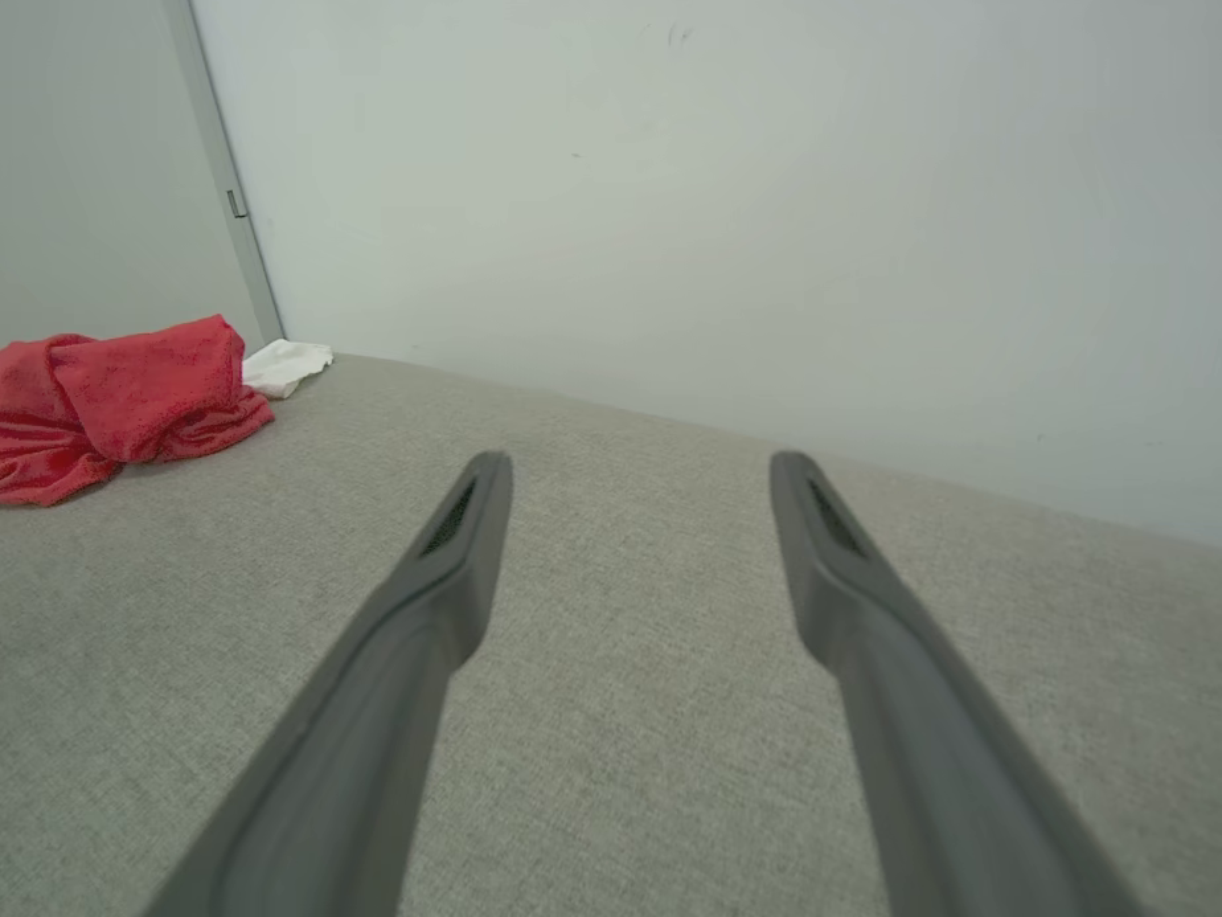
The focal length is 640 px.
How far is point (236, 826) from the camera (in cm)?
5.4
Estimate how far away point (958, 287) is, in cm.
47.6
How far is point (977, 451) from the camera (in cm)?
51.5
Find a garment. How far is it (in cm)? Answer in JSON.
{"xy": [85, 408], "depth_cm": 35.6}
